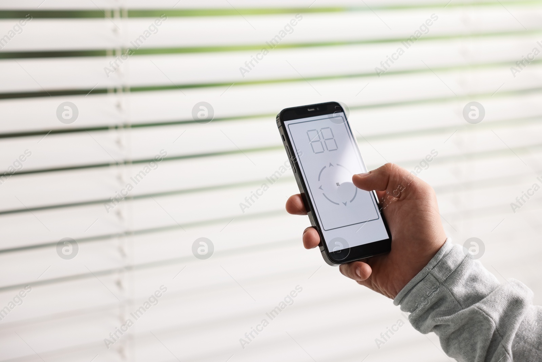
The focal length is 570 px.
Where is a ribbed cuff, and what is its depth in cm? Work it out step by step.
Pixel: (430, 278)
Opposite edges: (401, 309), (459, 246)
Apparent size = sqrt((459 - 401)^2 + (309 - 246)^2) = 86 px
Real size: about 7.2 cm
Distance from the camera = focal length * real size / apparent size = 570 * 7.2 / 86 = 47.7 cm
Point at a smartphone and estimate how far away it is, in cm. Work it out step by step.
Pixel: (333, 183)
Opposite edges: (302, 107), (362, 258)
Apparent size = sqrt((362 - 302)^2 + (258 - 107)^2) = 162 px
Real size: about 14.9 cm
Distance from the camera = focal length * real size / apparent size = 570 * 14.9 / 162 = 52.4 cm
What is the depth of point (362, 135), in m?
0.643
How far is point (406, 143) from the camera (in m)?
0.667
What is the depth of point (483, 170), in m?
0.709
